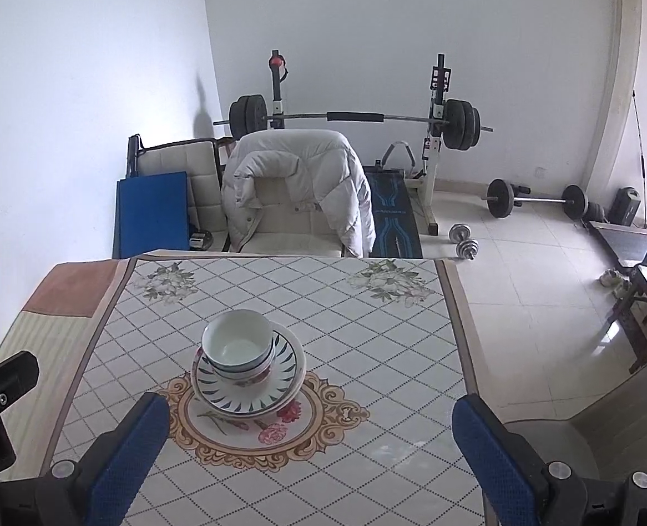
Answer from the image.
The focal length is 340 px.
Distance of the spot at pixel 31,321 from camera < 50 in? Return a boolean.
True
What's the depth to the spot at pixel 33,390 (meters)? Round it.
0.53 m
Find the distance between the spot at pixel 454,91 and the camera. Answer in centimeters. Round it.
204 cm
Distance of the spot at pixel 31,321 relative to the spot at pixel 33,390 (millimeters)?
253 mm
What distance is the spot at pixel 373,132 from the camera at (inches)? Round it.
88 in
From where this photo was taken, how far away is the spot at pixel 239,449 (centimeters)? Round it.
48 cm
